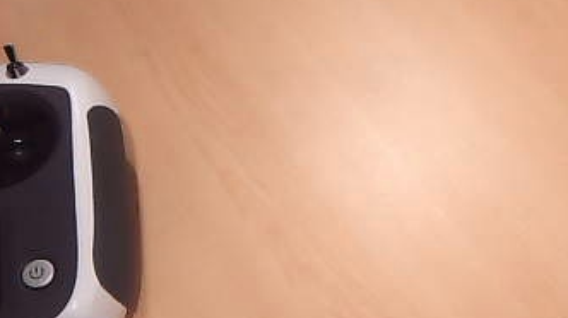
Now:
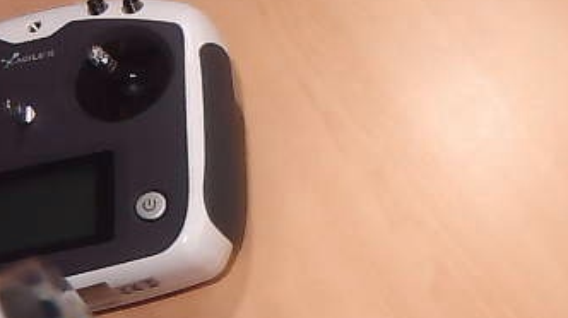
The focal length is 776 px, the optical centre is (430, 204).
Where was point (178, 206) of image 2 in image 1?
[67, 272]
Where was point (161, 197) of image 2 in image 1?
[49, 264]
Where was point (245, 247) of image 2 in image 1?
[140, 309]
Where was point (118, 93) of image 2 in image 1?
[3, 159]
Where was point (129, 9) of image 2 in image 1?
[13, 74]
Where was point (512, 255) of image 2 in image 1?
[409, 304]
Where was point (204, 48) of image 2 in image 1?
[92, 111]
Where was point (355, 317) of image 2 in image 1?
out of view
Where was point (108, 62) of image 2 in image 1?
out of view
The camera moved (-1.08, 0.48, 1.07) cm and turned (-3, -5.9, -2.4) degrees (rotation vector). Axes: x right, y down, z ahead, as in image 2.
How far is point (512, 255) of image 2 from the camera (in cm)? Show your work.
Match in image 1: (409, 304)
Lens distortion: small
Without the rotation = (409, 304) rotated by (3, 5.9, 2.4) degrees = (486, 264)
Parallax in x = 486 - 512 = -26 px
Pixels from centre = 486 - 430 = 56 px
Depth = (focal length × move right - pixels from centre × move ahead) / parallax = (776 × (-1.08) - 56 × 1.07) / (-26) = (-838.08 - 59.92) / (-26) = -898 / (-26) = 34.5 cm
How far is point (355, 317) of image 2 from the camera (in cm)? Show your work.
Match in image 1: out of view, so can't triangulate
Depth by eye ≈ 34.4 cm
